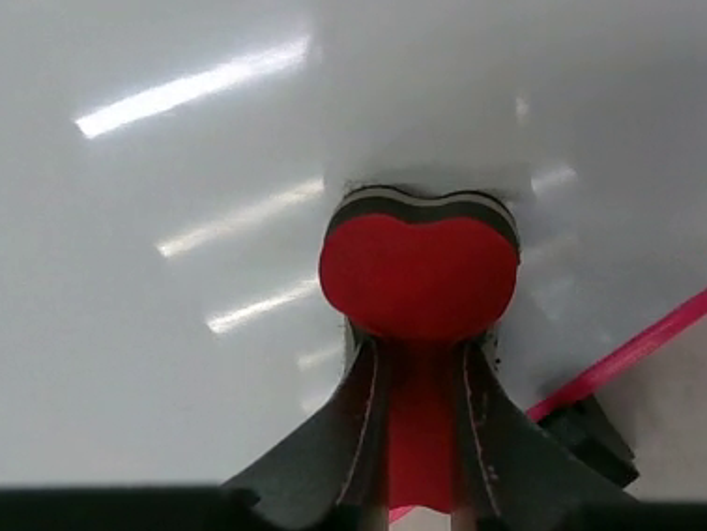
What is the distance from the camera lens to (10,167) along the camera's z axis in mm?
174

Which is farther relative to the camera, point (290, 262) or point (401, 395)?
point (290, 262)

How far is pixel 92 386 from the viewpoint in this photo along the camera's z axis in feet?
0.659

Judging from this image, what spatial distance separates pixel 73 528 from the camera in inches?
1.37

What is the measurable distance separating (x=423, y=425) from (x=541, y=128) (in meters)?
0.069

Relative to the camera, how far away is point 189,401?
0.656 ft

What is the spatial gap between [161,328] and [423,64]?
0.307 feet

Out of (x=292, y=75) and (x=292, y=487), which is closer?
(x=292, y=487)

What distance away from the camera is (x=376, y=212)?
5.39 inches

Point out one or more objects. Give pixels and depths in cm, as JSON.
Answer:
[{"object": "red eraser", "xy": [419, 268], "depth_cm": 13.6}, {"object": "black clip", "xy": [597, 444], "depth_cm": 17.2}]

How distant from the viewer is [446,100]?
0.513ft

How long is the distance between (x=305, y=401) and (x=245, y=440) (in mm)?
22

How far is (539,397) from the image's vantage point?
7.41 inches

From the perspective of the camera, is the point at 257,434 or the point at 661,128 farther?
the point at 257,434

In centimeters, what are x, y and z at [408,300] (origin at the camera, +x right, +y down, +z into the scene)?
(1.1, 0.7, 13.8)

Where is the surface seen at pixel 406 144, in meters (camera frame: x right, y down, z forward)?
(0.012, -0.027, 0.162)

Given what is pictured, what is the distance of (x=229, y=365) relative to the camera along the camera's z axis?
0.193 meters

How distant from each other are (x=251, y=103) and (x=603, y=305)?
0.313ft
